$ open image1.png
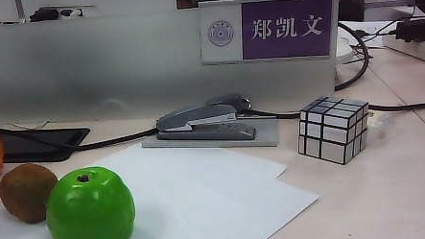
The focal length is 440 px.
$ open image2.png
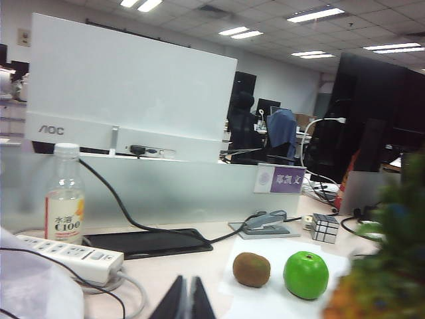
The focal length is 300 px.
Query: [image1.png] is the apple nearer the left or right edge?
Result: left
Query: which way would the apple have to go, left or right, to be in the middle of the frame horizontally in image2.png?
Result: left
